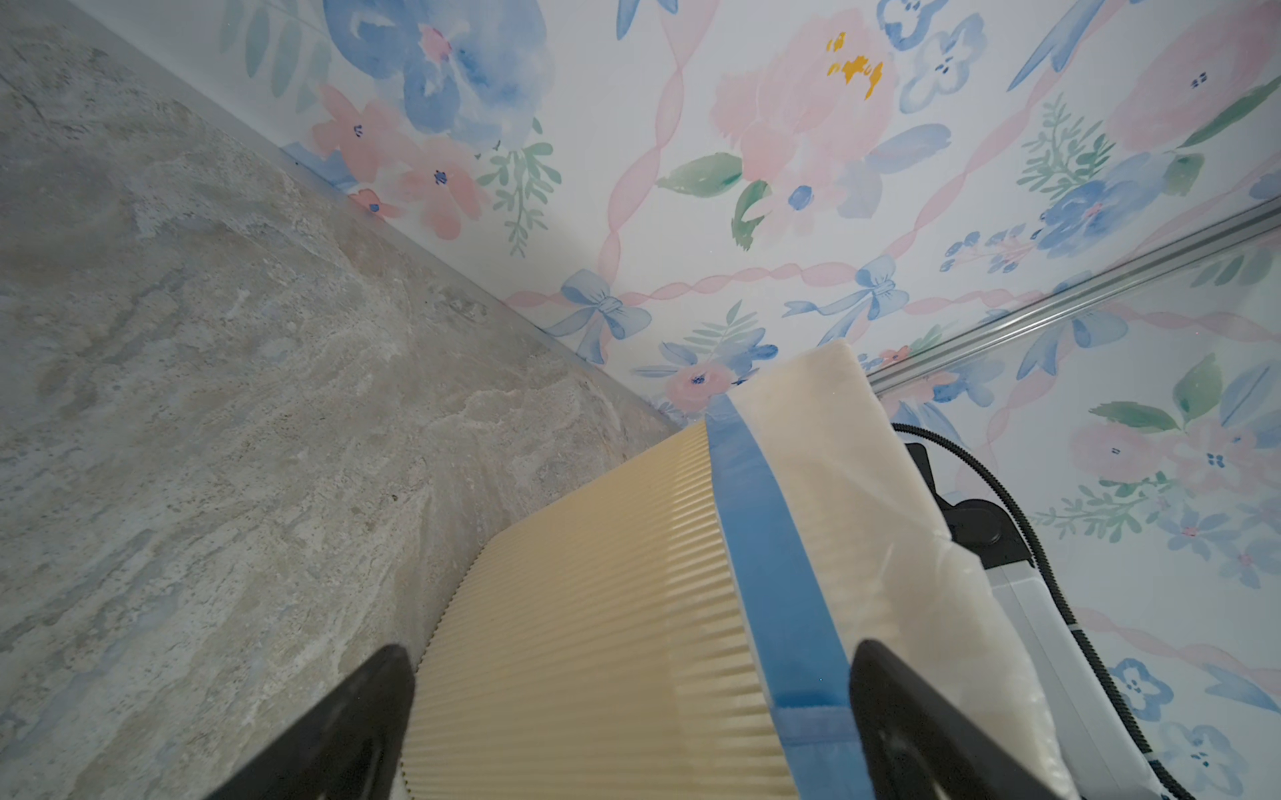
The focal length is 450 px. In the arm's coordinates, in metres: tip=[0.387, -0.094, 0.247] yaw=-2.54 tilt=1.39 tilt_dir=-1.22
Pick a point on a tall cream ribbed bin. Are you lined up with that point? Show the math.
Tall cream ribbed bin: at (589, 685)
Spot straight below the gripper: (196, 776)
Error right in the image ~ 0.083 m
Error up in the image ~ 0.028 m
Image right, in the arm's axes = (cos(yaw), sin(yaw)) = (cos(-2.54), sin(-2.54)) = (-0.824, -0.566)
Image up, in the arm's axes = (-sin(yaw), cos(yaw)) = (0.566, -0.824)
Move = error right * image right + error up * image up = 0.083 * (-0.824, -0.566) + 0.028 * (0.566, -0.824) = (-0.053, -0.070) m
New position = tip + move = (0.387, -0.094) + (-0.053, -0.070) = (0.334, -0.164) m
Distance to move = sqrt((-0.053)**2 + (-0.070)**2) = 0.088 m
Lined up (within 0.02 m)? 0.088 >= 0.02, so no
